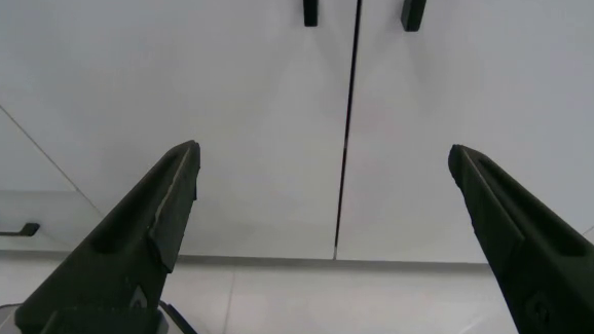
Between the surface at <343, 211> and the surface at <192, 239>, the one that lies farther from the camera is the surface at <192, 239>.
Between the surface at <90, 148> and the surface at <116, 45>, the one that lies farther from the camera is the surface at <90, 148>.
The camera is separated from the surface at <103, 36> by 31 centimetres.
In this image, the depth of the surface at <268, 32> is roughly 30 centimetres.
